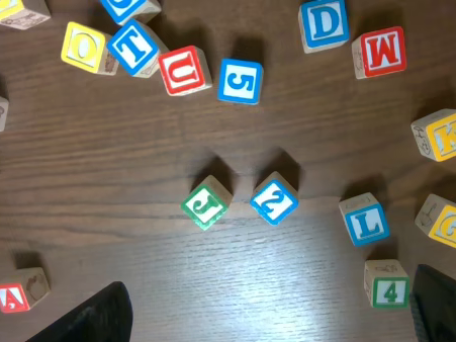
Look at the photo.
How far should you strafe to line up with the block at <447, 222>? Reply in plain English.
Should be 5.8 inches to the right.
How much further along its pointing direction must the tool tip go to reach the level of the block at <447, 222>? Reply in plain English.
The block at <447, 222>: 6.0 inches.
